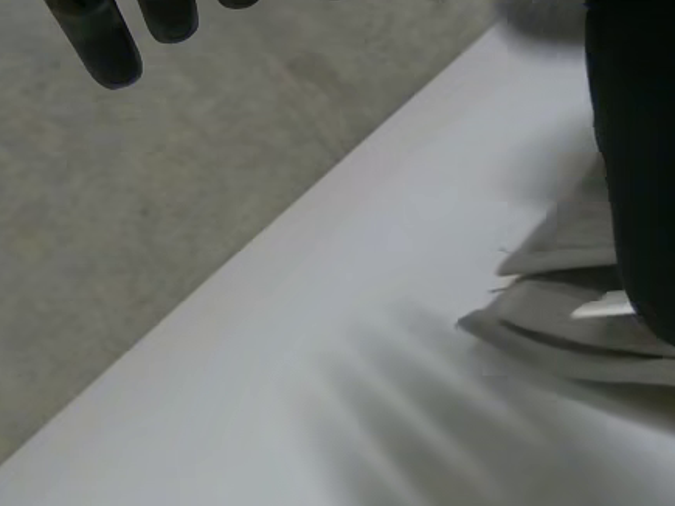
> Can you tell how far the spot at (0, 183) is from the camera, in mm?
It's roughly 600 mm from the lens.
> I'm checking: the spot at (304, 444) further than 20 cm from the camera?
Yes
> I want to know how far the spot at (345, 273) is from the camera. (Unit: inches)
It's about 18.5 in away.
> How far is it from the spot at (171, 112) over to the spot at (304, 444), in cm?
Around 42.4 cm.
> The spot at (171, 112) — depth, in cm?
The depth is 63.8 cm.
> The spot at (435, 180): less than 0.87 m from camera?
Yes
